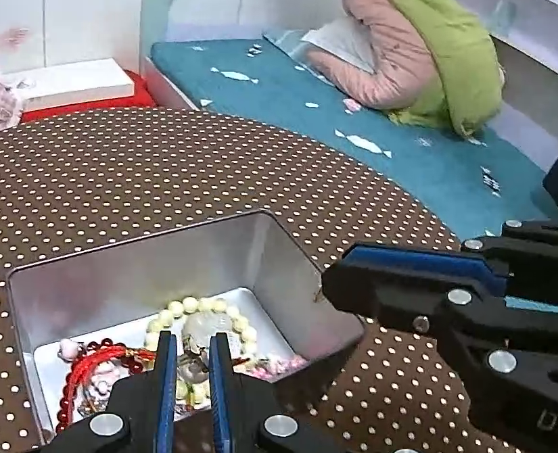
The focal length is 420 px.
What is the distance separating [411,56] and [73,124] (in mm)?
1151

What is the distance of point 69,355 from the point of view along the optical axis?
196 millimetres

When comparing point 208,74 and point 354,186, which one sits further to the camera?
point 208,74

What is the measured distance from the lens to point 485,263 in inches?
5.08

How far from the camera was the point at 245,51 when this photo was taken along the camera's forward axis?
1.571 metres

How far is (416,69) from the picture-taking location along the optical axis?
48.52 inches

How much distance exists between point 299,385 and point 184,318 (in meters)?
0.092

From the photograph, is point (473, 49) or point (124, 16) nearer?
point (473, 49)

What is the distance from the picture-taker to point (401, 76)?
4.119ft

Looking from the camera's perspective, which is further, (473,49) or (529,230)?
(473,49)

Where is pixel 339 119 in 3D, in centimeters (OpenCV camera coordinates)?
(19.5, -32.7, 124.9)

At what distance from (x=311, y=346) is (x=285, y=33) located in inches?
68.48

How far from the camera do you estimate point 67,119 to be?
1.326ft

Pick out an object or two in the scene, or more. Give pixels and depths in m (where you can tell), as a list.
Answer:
- metal tin (124, 279): 0.198 m
- cream bead bracelet (225, 310)

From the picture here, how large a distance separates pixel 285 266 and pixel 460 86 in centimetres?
128.2

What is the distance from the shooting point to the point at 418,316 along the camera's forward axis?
114 mm

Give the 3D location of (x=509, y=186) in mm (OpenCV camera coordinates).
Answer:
(768, -134, 1213)

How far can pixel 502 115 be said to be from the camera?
4.978 feet
